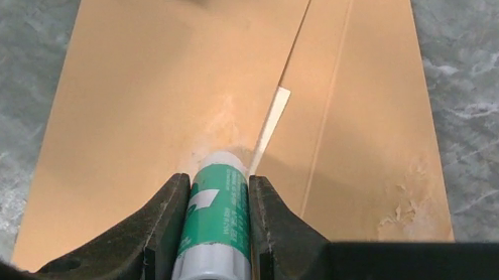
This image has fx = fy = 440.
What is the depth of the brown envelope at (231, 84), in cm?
18.6
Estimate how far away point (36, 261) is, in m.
0.177
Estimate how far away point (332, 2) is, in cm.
18.7
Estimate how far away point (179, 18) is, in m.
0.183
